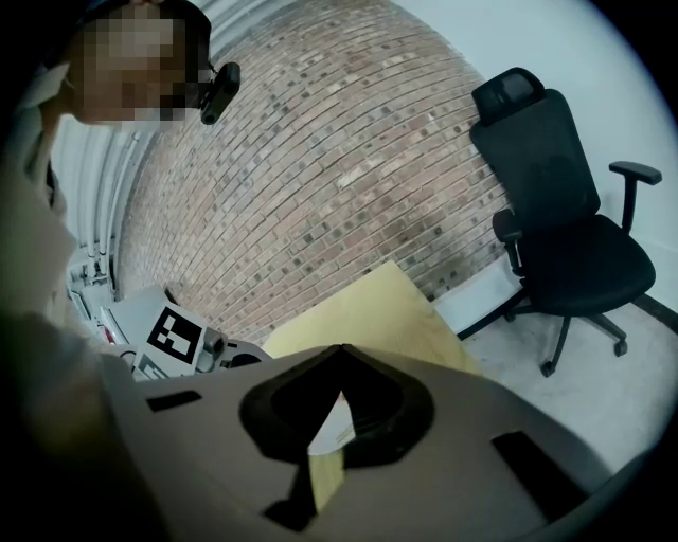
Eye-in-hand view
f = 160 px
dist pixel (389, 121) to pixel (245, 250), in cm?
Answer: 95.8 cm
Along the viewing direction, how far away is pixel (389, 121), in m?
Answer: 0.544 m
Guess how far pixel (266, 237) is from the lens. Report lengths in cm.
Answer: 76.6 cm
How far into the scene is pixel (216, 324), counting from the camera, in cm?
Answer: 101.1 cm
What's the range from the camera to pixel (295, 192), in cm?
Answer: 68.5 cm
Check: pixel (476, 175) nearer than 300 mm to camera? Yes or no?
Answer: No
